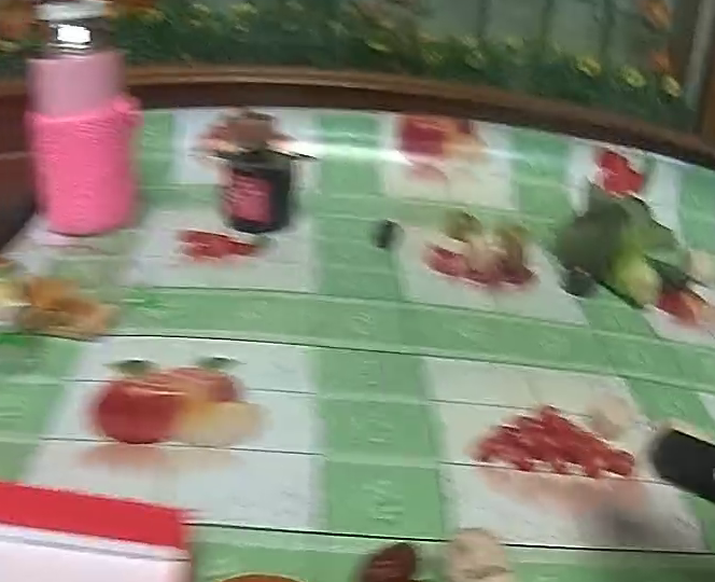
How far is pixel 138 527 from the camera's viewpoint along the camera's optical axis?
0.224 m

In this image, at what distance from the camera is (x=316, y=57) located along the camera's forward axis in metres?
1.334

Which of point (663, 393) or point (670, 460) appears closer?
point (670, 460)

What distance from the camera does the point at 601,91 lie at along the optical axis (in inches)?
55.38

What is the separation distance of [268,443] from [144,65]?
1.163 m

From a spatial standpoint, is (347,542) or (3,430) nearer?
(347,542)

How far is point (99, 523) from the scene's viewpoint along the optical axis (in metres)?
0.223

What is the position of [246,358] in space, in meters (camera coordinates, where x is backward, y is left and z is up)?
(-0.366, 0.062, -0.037)

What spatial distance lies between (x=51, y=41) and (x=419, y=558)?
428 millimetres

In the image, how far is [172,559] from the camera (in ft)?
0.751

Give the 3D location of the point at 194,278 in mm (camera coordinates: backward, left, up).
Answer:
(-444, 110, 10)

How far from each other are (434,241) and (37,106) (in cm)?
32.8

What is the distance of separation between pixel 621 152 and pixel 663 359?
11.80 inches

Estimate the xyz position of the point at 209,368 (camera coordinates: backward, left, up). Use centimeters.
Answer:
(-35.3, 8.0, -4.1)

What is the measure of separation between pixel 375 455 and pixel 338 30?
1202mm

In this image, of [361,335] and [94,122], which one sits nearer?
[361,335]

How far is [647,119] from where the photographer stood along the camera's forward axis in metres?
1.422

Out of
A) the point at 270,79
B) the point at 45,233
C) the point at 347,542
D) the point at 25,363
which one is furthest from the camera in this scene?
the point at 270,79

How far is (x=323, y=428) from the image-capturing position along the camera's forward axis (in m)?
0.320

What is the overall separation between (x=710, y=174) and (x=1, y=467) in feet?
2.354

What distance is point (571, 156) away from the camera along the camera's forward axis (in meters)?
0.654

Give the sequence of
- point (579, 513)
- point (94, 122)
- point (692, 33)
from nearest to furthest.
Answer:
1. point (579, 513)
2. point (94, 122)
3. point (692, 33)

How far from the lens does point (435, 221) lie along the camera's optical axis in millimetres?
588
